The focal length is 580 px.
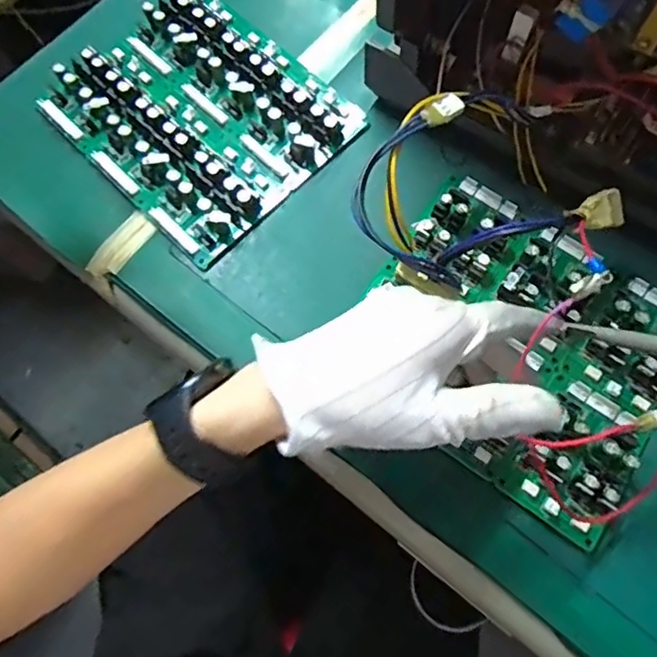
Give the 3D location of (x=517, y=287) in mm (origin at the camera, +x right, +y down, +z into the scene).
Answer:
(129, -30, 380)

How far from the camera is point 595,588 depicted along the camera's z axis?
355mm

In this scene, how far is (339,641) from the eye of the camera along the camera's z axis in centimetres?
51.5

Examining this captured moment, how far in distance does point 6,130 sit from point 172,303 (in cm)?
20.7

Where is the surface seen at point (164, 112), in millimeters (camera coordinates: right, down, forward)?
(-124, -169, 437)

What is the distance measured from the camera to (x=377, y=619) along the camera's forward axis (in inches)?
20.36

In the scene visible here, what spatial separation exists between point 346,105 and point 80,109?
206 millimetres

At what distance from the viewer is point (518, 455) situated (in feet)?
1.195

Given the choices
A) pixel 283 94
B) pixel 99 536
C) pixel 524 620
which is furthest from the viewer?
pixel 283 94

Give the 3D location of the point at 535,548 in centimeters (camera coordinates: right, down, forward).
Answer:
(13.3, 13.6, 37.3)

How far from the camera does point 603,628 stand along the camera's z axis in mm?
358

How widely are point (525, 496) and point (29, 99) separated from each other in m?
0.470

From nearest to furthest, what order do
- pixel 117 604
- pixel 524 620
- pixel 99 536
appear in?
pixel 99 536 < pixel 524 620 < pixel 117 604

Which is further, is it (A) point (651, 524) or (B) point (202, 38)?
(B) point (202, 38)

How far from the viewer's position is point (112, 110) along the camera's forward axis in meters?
0.439

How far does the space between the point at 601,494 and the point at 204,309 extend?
28.1cm

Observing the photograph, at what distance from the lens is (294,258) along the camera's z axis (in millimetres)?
413

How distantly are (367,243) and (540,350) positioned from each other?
0.141m

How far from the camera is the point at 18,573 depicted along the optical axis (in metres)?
0.328

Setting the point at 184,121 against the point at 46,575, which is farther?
the point at 184,121

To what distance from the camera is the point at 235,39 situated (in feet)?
1.464

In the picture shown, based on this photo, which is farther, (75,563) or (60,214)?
(60,214)

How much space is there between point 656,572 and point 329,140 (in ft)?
1.181
